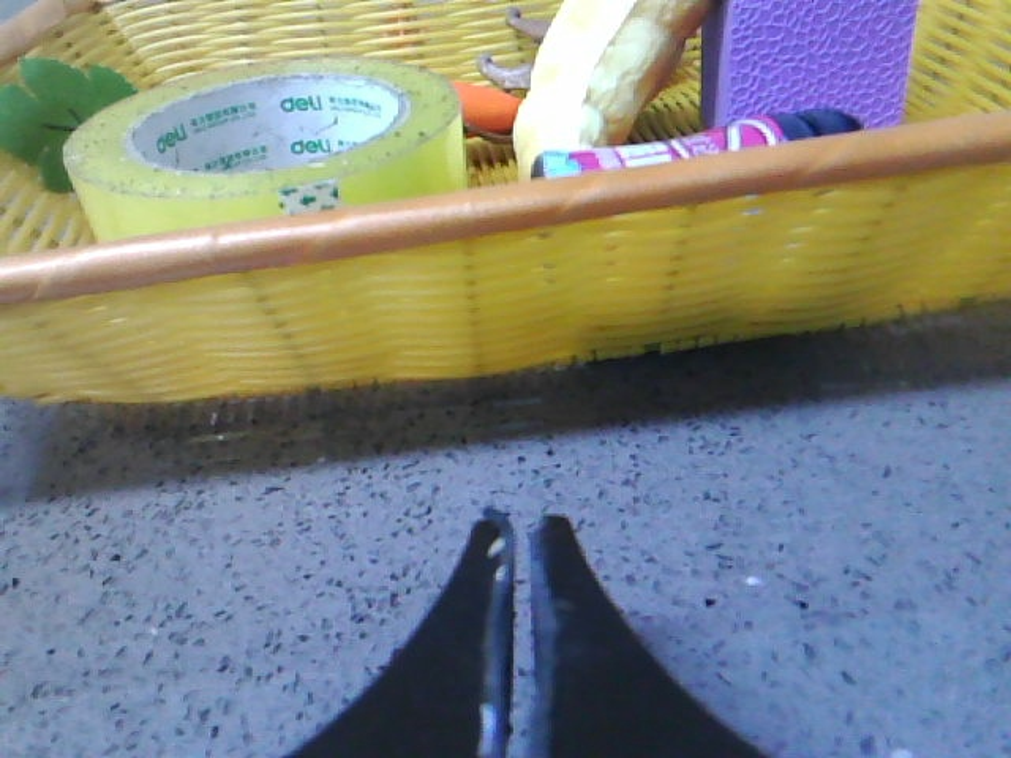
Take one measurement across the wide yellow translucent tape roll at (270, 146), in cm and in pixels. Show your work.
Physical size ~ 10.6 cm
Opposite edges: (65, 168), (459, 114)
Size in the image = sqrt((459 - 65)**2 + (168 - 114)**2) = 398 px
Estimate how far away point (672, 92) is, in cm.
35.9
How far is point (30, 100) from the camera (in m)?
0.271
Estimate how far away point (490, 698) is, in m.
0.071
